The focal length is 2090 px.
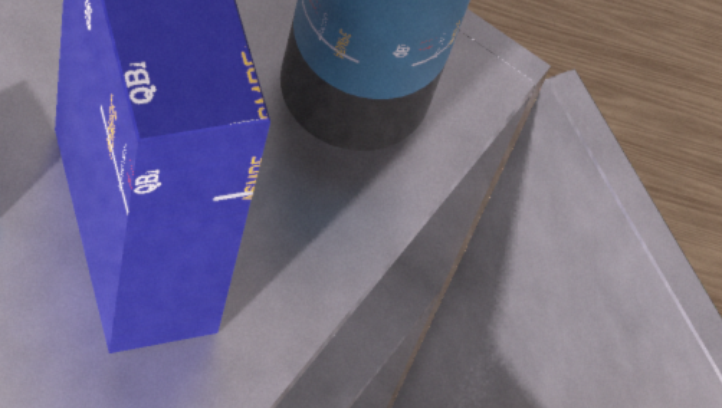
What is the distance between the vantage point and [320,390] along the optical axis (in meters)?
0.973

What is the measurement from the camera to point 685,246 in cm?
128.2

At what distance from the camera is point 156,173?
2.079 feet

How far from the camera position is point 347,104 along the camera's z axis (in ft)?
2.552

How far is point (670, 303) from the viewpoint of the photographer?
0.804 meters

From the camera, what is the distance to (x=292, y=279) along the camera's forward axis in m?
0.777

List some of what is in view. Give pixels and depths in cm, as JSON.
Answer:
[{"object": "box", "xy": [156, 117], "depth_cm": 61.7}]

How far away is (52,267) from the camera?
764 millimetres
